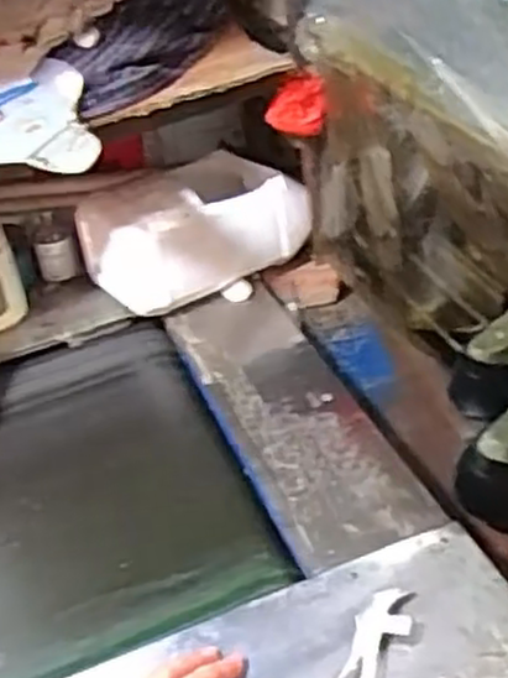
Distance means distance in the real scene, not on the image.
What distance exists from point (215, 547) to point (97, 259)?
45.1cm

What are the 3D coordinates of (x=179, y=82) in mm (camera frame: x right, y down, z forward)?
(-83, -286, 1019)

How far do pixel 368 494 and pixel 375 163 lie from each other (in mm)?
467

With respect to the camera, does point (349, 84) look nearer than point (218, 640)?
No

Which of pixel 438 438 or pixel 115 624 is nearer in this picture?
pixel 115 624

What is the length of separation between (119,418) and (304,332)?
0.880 feet

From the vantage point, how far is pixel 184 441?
0.99 metres

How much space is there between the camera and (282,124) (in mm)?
1038

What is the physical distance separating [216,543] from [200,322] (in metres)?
0.38

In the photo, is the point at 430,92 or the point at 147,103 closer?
the point at 430,92

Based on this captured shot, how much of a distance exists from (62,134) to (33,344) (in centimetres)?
32.3

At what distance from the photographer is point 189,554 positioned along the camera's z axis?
855 millimetres

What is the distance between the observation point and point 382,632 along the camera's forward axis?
0.74 m

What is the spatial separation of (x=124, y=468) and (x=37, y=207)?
1.403 ft

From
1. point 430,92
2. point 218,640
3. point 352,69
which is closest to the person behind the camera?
point 218,640

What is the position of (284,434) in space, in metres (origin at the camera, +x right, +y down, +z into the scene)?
(0.031, 0.093, 0.945)

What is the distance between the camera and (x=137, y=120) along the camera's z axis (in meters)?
0.99

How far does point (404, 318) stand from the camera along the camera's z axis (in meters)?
1.17

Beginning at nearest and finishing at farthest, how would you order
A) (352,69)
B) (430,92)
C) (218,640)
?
(218,640) < (430,92) < (352,69)

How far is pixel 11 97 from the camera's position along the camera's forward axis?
0.99 metres

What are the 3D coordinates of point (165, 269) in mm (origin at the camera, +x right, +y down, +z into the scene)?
(-106, -85, 1121)

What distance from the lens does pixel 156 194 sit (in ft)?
3.70

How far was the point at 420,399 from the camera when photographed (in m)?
1.05
